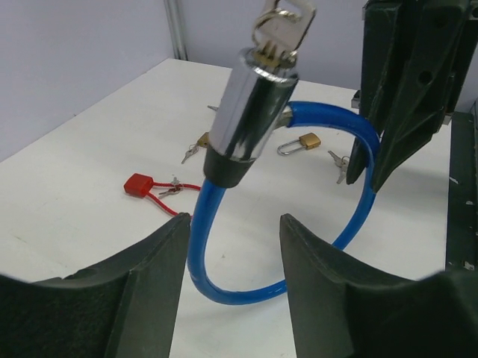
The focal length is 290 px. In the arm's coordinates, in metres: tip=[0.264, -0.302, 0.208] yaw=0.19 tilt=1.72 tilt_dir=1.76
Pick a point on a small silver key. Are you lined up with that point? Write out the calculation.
Small silver key: at (193, 149)
Going straight down, the gripper lands at: (233, 219)
Offset right in the picture: about -0.087 m
Offset up in the picture: about 0.317 m
Picture right, in the arm's axes = (cos(yaw), sin(yaw)) = (cos(0.19), sin(0.19)) = (0.982, 0.189)
Picture up, in the arm's axes = (-sin(yaw), cos(yaw)) = (-0.189, 0.982)
Move = offset right * picture right + offset up * picture up = -0.087 * (0.982, 0.189) + 0.317 * (-0.189, 0.982) = (-0.145, 0.295) m
Target = tip + move = (0.264, -0.302) + (-0.145, 0.295) = (0.119, -0.007) m
Distance to move = sqrt((-0.145)^2 + 0.295^2) = 0.329 m
Lined up (within 0.02 m)? 0.329 >= 0.02, so no
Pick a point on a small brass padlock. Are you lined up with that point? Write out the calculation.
Small brass padlock: at (309, 141)
Going straight down, the gripper lands at: (233, 219)
Offset right in the picture: about 0.112 m
Offset up in the picture: about 0.314 m
Picture right, in the arm's axes = (cos(yaw), sin(yaw)) = (cos(0.19), sin(0.19)) = (0.982, 0.189)
Picture up, in the arm's axes = (-sin(yaw), cos(yaw)) = (-0.189, 0.982)
Move = offset right * picture right + offset up * picture up = 0.112 * (0.982, 0.189) + 0.314 * (-0.189, 0.982) = (0.051, 0.330) m
Target = tip + move = (0.264, -0.302) + (0.051, 0.330) = (0.315, 0.028) m
Distance to move = sqrt(0.051^2 + 0.330^2) = 0.334 m
Lined up (within 0.02 m)? 0.334 >= 0.02, so no
